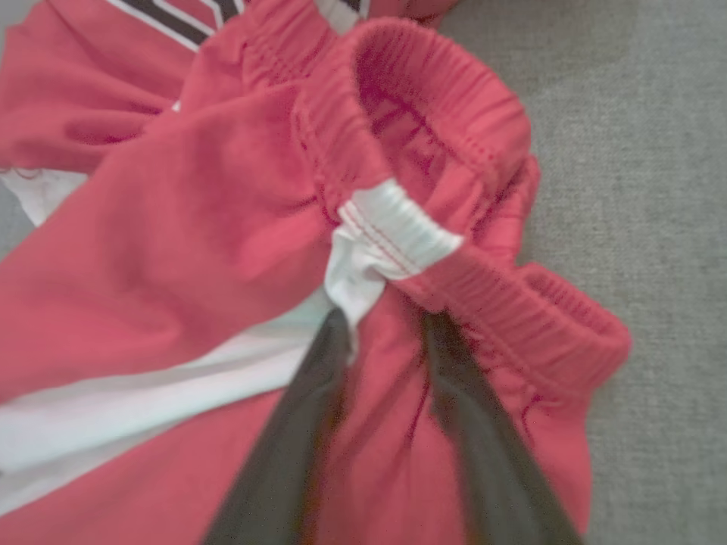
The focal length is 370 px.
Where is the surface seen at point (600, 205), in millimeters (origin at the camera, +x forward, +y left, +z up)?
(106, -71, 20)

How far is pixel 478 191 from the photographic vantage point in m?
0.085

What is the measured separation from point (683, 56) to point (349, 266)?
0.439 feet

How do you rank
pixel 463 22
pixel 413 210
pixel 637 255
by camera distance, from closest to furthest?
pixel 413 210 < pixel 637 255 < pixel 463 22

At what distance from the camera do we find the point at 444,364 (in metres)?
0.083

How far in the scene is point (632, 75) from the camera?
0.118 m

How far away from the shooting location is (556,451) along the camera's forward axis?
0.079 m

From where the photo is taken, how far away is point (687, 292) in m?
0.094

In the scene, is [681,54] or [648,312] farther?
[681,54]

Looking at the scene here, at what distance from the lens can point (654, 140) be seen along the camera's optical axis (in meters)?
0.109

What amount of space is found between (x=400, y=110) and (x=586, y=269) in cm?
6.8

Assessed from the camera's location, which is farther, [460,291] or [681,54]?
[681,54]

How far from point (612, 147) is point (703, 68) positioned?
0.046 m

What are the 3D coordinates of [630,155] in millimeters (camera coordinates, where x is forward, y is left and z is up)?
(109, -82, 36)

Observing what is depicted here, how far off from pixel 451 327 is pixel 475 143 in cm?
4.5

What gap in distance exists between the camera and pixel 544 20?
132mm

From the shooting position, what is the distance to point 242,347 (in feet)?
0.334
